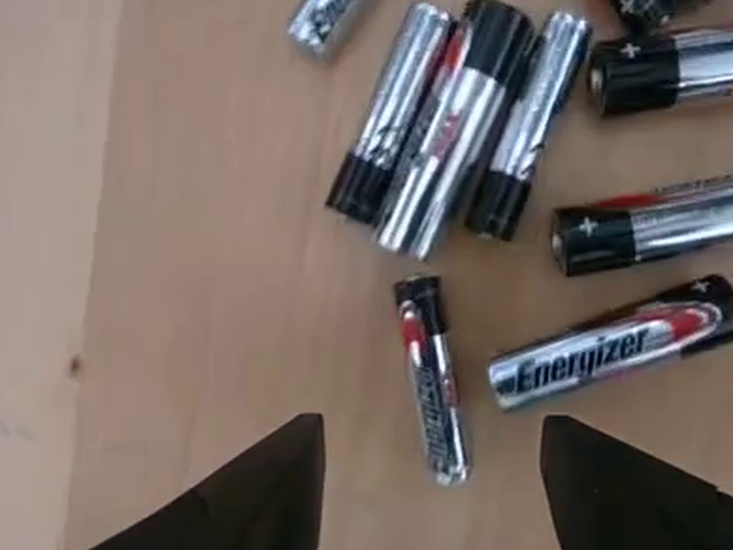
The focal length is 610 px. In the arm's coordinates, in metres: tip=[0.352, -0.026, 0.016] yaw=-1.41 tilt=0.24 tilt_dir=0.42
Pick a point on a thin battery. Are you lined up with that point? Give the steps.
Thin battery: pixel (428, 375)
Where the gripper would land: (444, 418)
Error right in the picture ≈ -0.004 m
Error up in the picture ≈ 0.009 m
Picture right, in the arm's axes = (cos(yaw), sin(yaw)) = (cos(-1.41), sin(-1.41)) = (0.160, -0.987)
Picture up, in the arm's axes = (-sin(yaw), cos(yaw)) = (0.987, 0.160)
Move = error right × picture right + error up × picture up = -0.004 × (0.160, -0.987) + 0.009 × (0.987, 0.160) = (0.008, 0.005) m
Goal = tip + move = (0.352, -0.026) + (0.008, 0.005) = (0.360, -0.021) m
Length of the move = √(0.008² + 0.005²) = 0.009 m
Lined up (within 0.02 m)? 0.009 < 0.02, so yes
